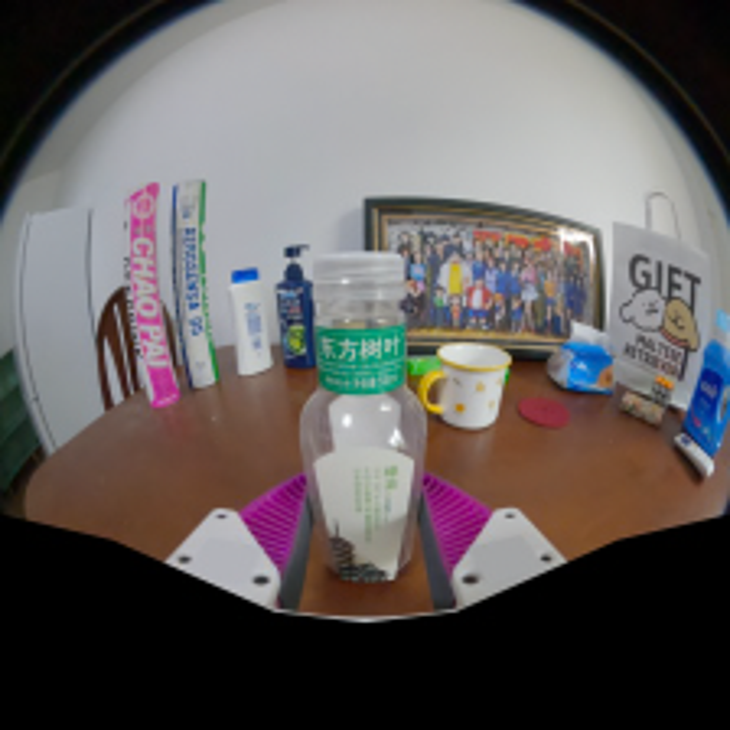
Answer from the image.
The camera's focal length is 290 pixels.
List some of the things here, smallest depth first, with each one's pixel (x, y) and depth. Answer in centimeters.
- white yellow mug: [474, 373], 30.7 cm
- red coaster: [542, 412], 35.7 cm
- pink cylindrical tube: [158, 392], 37.9 cm
- blue tissue pack: [578, 366], 40.4 cm
- blue bottle: [294, 294], 49.8 cm
- framed group photo: [516, 281], 54.1 cm

